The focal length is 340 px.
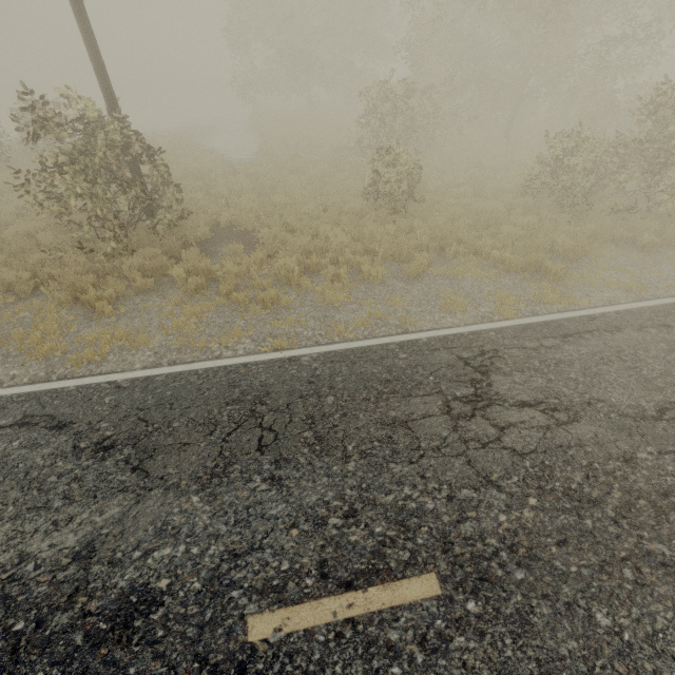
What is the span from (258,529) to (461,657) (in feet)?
6.91

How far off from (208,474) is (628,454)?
5.18 meters

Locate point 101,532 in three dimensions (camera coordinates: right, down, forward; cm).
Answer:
(-250, 206, 357)

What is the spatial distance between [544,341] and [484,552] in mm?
3975

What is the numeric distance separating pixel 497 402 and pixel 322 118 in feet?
87.2

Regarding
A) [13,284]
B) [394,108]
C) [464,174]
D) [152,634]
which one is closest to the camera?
[152,634]

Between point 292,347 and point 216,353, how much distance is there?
1.36m

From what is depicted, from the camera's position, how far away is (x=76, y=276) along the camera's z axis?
7352mm

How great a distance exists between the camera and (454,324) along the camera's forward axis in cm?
662

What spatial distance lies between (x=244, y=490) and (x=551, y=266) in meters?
8.05

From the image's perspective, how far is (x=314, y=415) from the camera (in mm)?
4750

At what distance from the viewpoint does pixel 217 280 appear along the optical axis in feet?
26.6

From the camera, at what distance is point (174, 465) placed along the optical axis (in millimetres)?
4164

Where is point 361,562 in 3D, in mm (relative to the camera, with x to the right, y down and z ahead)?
(234, 2220, 3328)

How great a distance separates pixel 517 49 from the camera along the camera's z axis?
1773 centimetres

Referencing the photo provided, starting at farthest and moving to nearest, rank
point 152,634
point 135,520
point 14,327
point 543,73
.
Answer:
point 543,73, point 14,327, point 135,520, point 152,634

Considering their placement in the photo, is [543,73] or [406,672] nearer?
[406,672]

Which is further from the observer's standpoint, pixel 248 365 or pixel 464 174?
pixel 464 174

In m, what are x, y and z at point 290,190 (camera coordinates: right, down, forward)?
(-1.67, -5.24, 12.02)

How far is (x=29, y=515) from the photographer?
3717 mm

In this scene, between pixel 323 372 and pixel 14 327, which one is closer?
pixel 323 372

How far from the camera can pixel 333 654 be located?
2822mm

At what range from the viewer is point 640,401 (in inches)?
191
